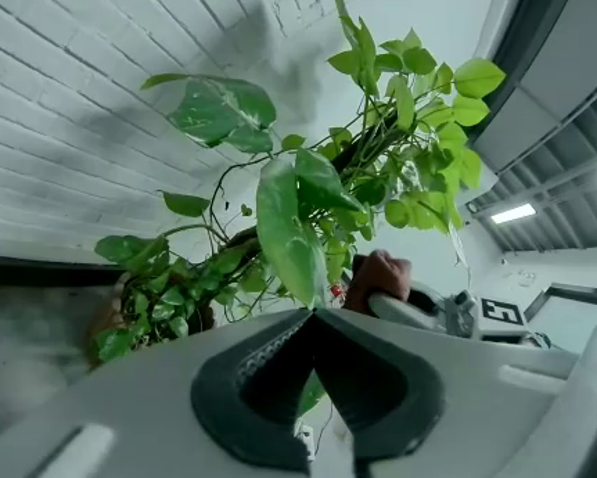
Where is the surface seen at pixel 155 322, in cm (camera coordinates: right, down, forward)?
(-37.7, 22.9, 49.5)

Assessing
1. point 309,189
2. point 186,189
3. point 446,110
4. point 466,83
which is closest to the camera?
point 309,189

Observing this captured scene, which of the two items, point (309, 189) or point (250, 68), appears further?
point (250, 68)

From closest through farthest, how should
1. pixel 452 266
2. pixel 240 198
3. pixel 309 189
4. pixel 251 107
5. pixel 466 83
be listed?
pixel 309 189 → pixel 251 107 → pixel 466 83 → pixel 240 198 → pixel 452 266

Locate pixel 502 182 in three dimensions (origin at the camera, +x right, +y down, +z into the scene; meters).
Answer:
(3.223, -0.796, 2.378)

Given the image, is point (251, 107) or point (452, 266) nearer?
point (251, 107)

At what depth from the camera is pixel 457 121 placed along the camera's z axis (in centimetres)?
46.6

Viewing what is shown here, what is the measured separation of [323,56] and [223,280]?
2.479ft

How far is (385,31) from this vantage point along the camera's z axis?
1.609 ft

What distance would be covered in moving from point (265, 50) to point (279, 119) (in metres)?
0.259

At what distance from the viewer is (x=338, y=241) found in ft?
1.857

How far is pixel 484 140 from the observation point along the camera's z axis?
1905 mm

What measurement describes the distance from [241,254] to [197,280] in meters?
0.155

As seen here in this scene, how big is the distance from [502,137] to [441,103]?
2308 mm

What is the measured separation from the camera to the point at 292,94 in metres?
0.591

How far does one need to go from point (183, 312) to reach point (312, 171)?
53.2 cm

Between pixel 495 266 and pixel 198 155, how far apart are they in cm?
515.9

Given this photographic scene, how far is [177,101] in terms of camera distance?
0.416 m

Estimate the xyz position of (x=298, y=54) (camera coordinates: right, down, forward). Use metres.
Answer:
(-0.008, -0.525, 0.463)

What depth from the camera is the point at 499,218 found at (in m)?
2.658

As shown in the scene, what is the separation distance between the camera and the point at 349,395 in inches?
3.21

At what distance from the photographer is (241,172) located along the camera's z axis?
79.5cm

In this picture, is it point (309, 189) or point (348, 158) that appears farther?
point (348, 158)
